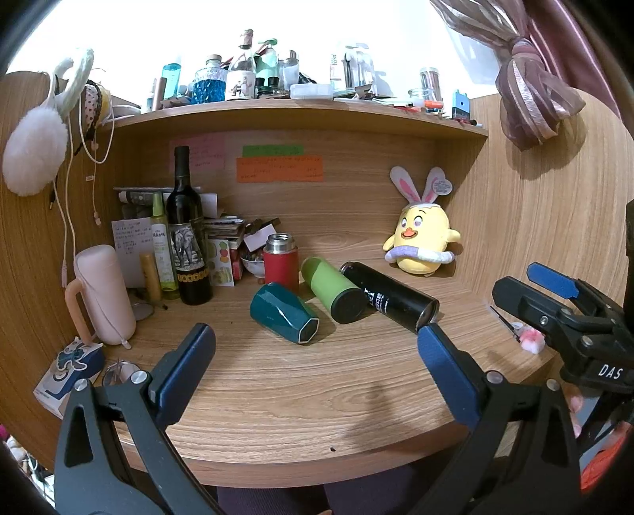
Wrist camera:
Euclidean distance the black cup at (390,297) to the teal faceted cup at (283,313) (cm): 17.4
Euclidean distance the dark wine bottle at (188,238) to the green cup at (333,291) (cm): 26.6
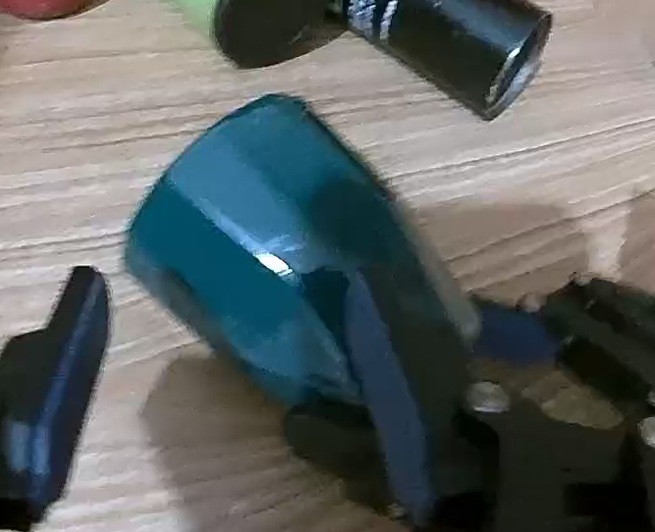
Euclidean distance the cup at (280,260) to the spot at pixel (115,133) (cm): 13.4
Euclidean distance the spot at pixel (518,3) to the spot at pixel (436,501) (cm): 26.1
